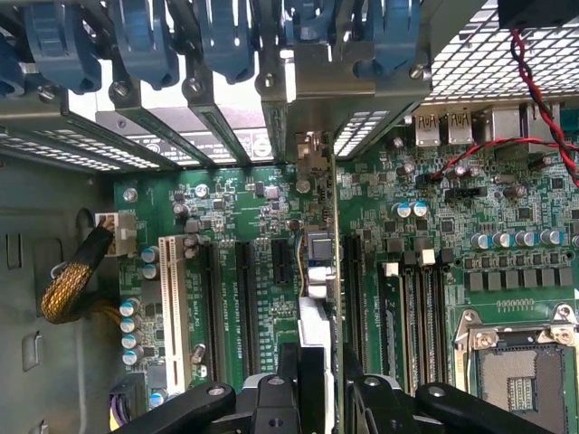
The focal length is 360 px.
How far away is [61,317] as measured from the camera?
5.69 inches

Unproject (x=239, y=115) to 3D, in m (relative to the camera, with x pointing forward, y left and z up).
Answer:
(0.116, 0.016, 0.035)

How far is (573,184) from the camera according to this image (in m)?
0.208

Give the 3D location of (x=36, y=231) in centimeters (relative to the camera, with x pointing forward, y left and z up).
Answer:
(15.4, 11.0, -0.5)

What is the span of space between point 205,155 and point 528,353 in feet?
0.705

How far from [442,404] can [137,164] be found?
0.168 m

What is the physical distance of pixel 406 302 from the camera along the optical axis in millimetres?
206

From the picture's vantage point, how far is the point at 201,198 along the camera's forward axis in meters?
0.208

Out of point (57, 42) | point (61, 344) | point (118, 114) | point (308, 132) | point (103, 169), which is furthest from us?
point (103, 169)

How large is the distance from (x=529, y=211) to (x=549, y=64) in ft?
0.327

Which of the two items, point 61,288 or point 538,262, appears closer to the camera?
point 61,288

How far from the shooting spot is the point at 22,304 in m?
0.144

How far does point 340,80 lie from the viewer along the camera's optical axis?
97mm

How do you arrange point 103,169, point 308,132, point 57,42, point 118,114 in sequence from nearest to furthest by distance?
point 57,42 → point 118,114 → point 308,132 → point 103,169

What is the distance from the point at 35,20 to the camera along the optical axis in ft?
0.267

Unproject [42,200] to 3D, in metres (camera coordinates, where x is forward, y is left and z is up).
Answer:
(0.158, 0.111, 0.009)

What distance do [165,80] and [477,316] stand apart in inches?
8.10

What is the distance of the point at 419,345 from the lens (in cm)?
20.6

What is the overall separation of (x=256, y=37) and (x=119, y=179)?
0.148 m

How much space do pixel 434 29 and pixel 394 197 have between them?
4.55 inches

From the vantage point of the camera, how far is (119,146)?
142mm

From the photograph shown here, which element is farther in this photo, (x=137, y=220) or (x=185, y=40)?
(x=137, y=220)

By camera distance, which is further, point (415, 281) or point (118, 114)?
point (415, 281)
